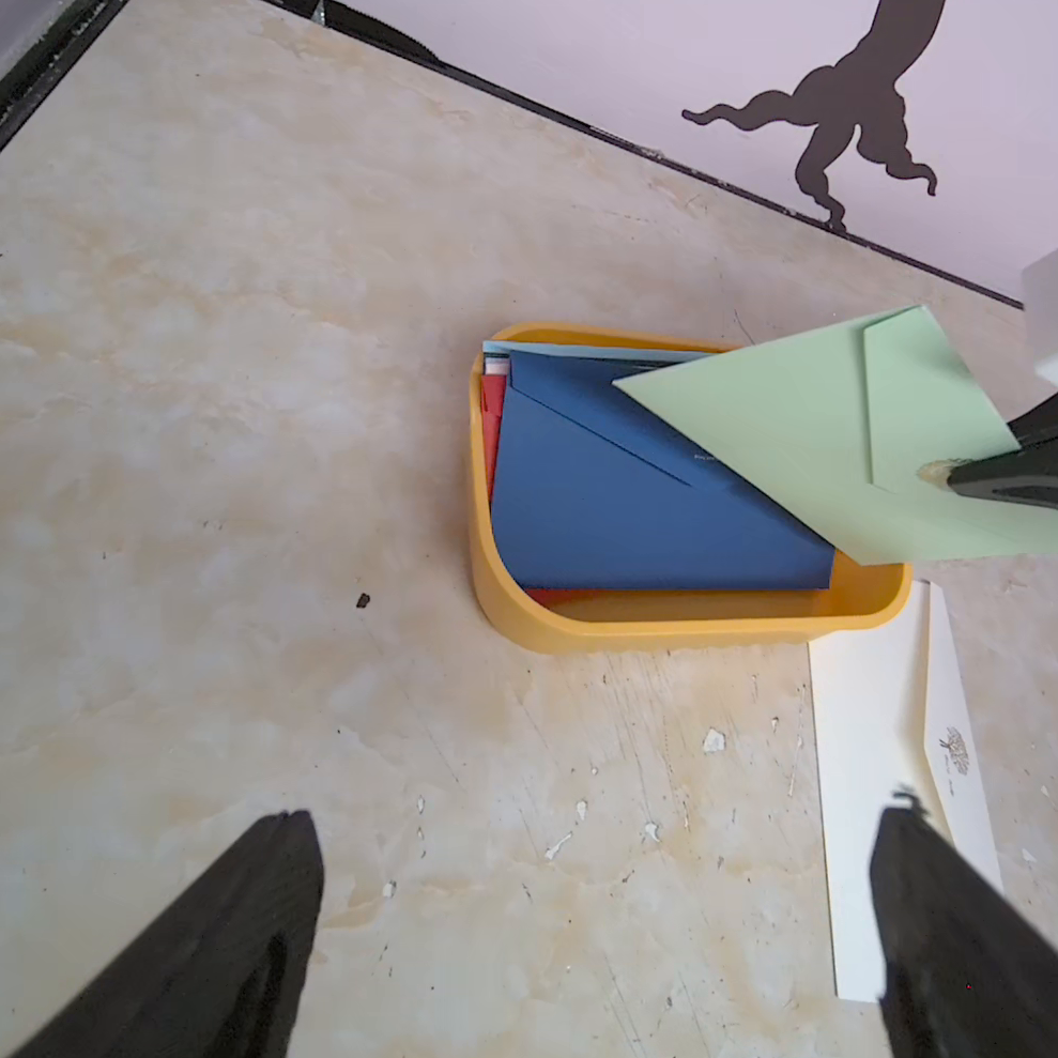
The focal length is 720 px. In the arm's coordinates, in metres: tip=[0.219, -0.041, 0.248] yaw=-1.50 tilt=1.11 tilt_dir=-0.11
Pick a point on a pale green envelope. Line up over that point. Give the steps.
Pale green envelope: pixel (824, 410)
Where the gripper would land: (381, 939)
Error right in the picture ≈ 0.134 m
Error up in the picture ≈ 0.163 m
Picture right, in the arm's axes = (cos(yaw), sin(yaw)) = (cos(-1.50), sin(-1.50)) = (0.071, -0.997)
Picture up, in the arm's axes = (-sin(yaw), cos(yaw)) = (0.997, 0.071)
Move = error right × picture right + error up × picture up = 0.134 × (0.071, -0.997) + 0.163 × (0.997, 0.071) = (0.172, -0.122) m
Target = tip + move = (0.219, -0.041) + (0.172, -0.122) = (0.391, -0.163) m
Length of the move = √(0.172² + (-0.122)²) = 0.211 m
Lined up already (within 0.02 m)? 0.211 ≥ 0.02, so no
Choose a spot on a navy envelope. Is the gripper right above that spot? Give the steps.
Navy envelope: pixel (617, 508)
Where the gripper would land: (381, 939)
Error right in the picture ≈ 0.086 m
Error up in the picture ≈ 0.168 m
Picture right, in the arm's axes = (cos(yaw), sin(yaw)) = (cos(-1.50), sin(-1.50)) = (0.071, -0.997)
Picture up, in the arm's axes = (-sin(yaw), cos(yaw)) = (0.997, 0.071)
Move = error right × picture right + error up × picture up = 0.086 × (0.071, -0.997) + 0.168 × (0.997, 0.071) = (0.174, -0.074) m
Target = tip + move = (0.219, -0.041) + (0.174, -0.074) = (0.393, -0.115) m
Length of the move = √(0.174² + (-0.074)²) = 0.189 m
Lined up (within 0.02 m)? 0.189 ≥ 0.02, so no
